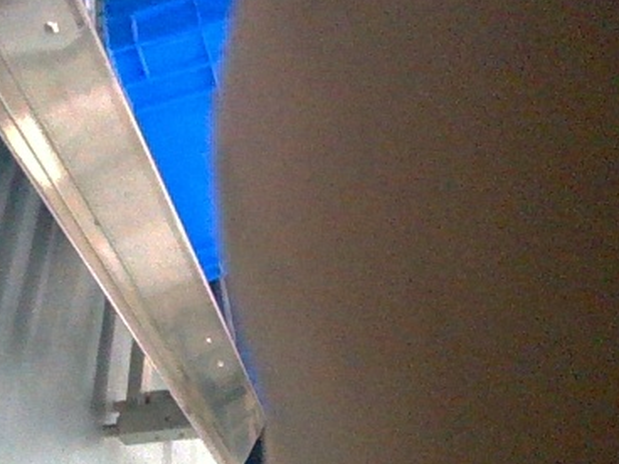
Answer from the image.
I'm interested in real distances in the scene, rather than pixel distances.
Could you work out the distance between the point at (315, 399) and the point at (49, 34)? -> Around 18.4 inches.
Does the point at (169, 98) appear deeper in the image than the point at (340, 412)? -> Yes.
Along the viewing direction, how far away is the point at (49, 34)? -> Around 18.4 inches.
